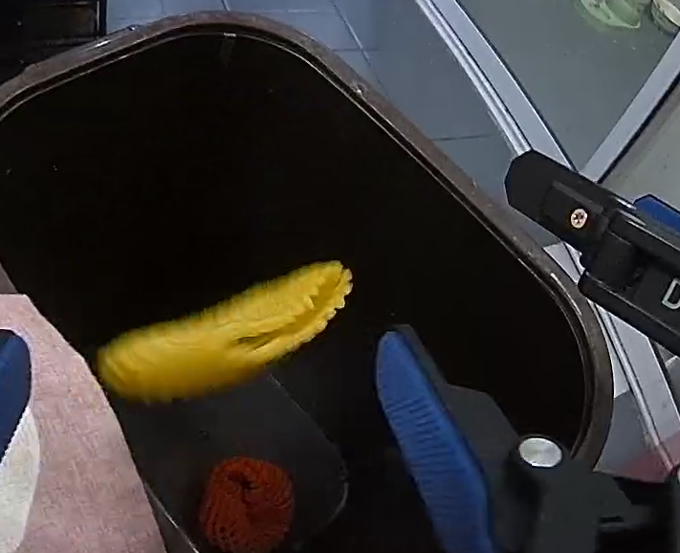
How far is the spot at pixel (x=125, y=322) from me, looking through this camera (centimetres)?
46.2 centimetres.
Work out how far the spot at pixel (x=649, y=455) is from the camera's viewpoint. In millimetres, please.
996 millimetres.
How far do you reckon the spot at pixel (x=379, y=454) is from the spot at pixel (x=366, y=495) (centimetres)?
4.2 centimetres.
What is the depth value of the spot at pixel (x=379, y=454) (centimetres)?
46.6 centimetres.
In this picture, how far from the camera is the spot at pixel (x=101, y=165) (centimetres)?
31.1 centimetres.
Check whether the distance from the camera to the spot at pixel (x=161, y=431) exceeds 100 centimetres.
No.
